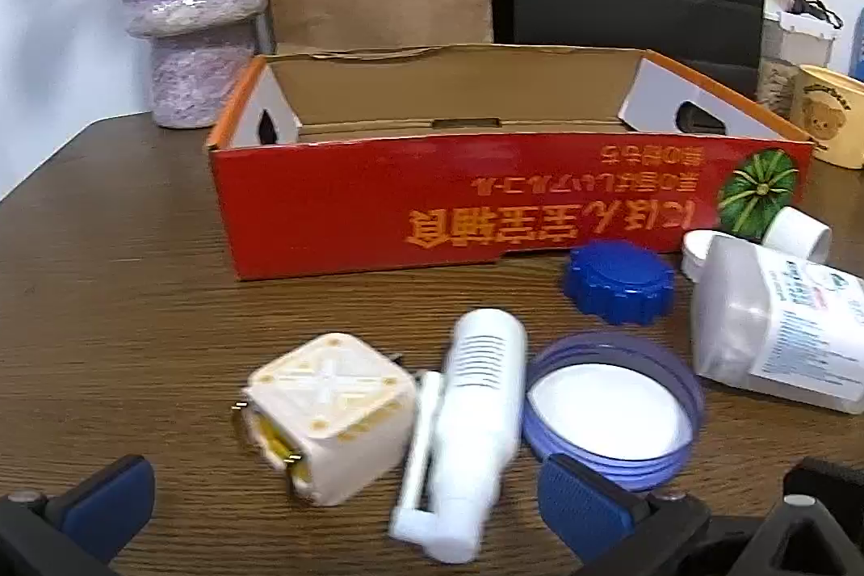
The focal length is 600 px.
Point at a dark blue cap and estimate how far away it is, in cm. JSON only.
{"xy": [618, 283], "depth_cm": 25.2}
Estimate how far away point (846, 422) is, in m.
0.186
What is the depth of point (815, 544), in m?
0.069
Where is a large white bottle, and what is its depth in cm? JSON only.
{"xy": [787, 338], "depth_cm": 18.2}
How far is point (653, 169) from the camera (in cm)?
26.8
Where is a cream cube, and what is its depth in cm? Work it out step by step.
Pixel: (327, 410)
Opposite edges: (267, 459), (400, 367)
Size in the image = sqrt((400 - 267)**2 + (459 - 367)**2) = 162 px
True size ~ 5.3 cm
Distance from the camera = focal length * true size / size in the image = 600 * 5.3 / 162 = 19.6 cm
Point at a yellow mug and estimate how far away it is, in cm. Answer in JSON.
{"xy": [844, 128], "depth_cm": 39.7}
